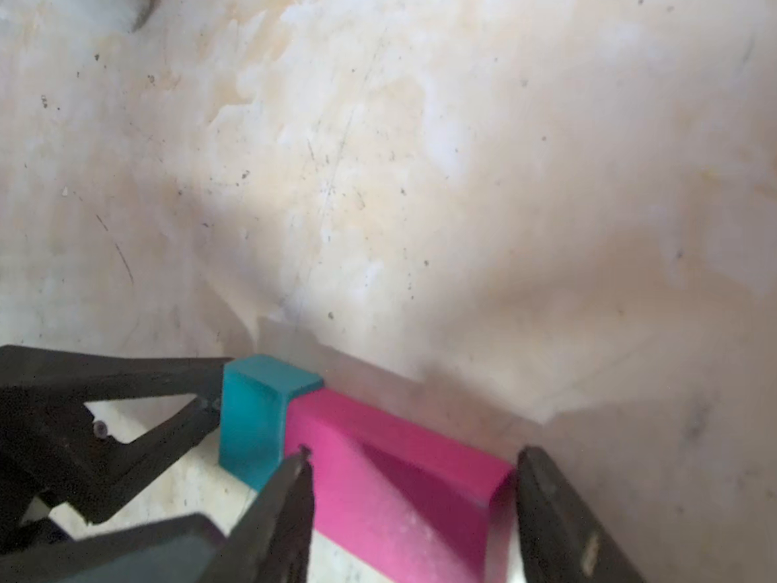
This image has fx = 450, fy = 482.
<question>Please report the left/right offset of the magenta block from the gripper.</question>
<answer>0.5 cm to the left.</answer>
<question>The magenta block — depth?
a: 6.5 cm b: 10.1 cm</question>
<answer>b</answer>
